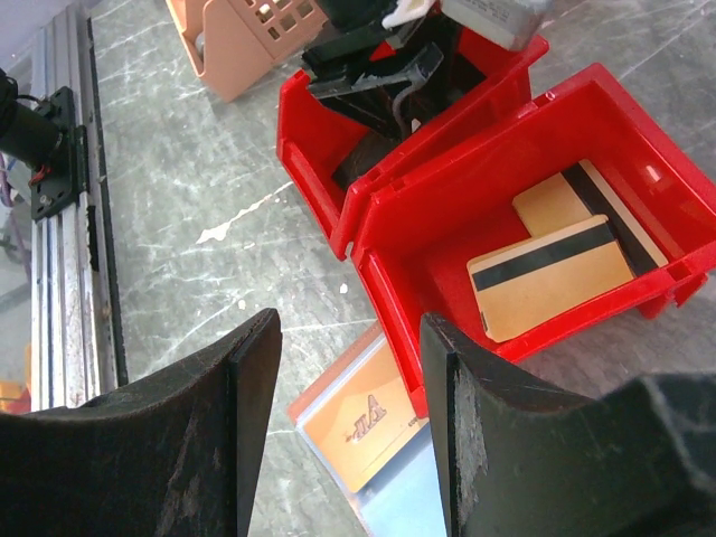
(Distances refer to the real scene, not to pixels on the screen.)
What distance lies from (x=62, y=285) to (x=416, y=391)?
1.404 ft

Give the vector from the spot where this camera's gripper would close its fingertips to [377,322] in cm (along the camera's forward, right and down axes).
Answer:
(16.3, 1.1, 2.4)

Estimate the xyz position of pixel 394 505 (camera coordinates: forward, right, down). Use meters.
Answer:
(0.265, 0.017, 0.146)

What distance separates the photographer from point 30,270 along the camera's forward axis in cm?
51.3

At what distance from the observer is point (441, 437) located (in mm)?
114

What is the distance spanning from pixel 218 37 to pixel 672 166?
379 millimetres

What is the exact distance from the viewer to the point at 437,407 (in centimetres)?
11.6

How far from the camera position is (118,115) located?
540mm

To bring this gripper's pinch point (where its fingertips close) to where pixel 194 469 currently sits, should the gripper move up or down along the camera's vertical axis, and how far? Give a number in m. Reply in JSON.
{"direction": "down", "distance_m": 0.020}

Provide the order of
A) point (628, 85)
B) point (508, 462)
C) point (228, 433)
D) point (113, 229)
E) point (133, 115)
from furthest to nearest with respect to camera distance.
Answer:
point (133, 115) → point (113, 229) → point (628, 85) → point (228, 433) → point (508, 462)

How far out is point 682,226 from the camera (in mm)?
231

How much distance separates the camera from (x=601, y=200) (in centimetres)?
27.6

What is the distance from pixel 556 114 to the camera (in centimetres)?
24.4

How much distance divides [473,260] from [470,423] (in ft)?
0.735

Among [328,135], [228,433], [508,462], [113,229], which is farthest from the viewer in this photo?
[113,229]

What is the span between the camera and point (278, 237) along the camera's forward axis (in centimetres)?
37.8

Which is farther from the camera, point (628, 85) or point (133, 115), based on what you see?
point (133, 115)

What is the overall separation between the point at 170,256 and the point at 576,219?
355mm

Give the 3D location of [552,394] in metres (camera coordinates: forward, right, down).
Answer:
(0.073, 0.031, 0.022)

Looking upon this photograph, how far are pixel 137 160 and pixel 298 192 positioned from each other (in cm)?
23.4

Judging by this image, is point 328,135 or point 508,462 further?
point 328,135

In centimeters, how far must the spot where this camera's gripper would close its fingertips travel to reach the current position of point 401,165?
13.5

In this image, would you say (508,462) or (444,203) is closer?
(508,462)

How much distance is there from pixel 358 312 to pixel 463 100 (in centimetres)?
16.2

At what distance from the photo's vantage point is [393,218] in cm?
27.0

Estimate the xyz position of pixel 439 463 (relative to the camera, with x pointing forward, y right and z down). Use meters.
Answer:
(0.118, 0.020, 0.054)

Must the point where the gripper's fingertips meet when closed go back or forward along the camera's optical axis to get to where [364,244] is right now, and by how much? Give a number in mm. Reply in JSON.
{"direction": "forward", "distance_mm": 136}
